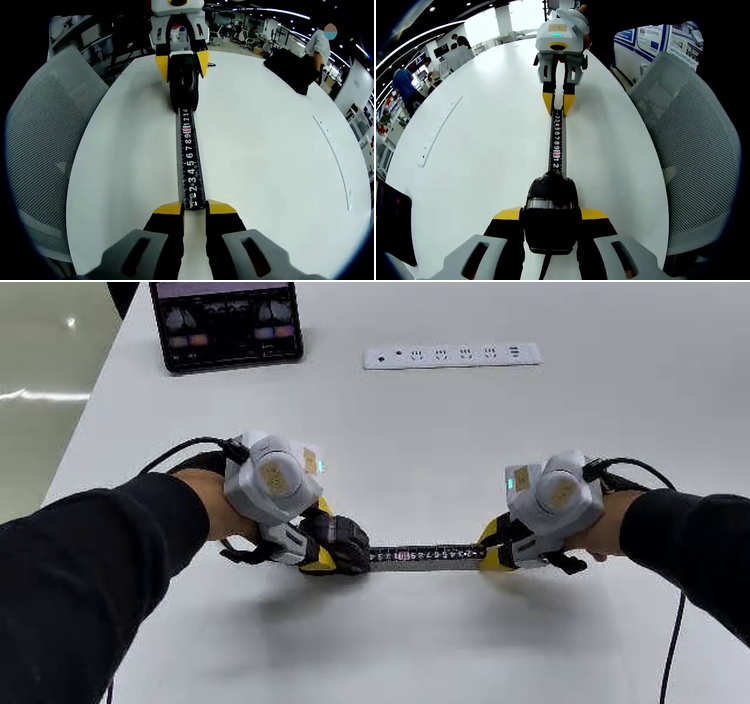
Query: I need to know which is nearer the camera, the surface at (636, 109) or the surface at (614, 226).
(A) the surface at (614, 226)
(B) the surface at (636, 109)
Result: A
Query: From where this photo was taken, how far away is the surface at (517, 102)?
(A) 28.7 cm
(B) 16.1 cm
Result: A
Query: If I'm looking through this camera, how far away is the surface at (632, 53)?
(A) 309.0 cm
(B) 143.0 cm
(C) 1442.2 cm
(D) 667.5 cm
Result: B
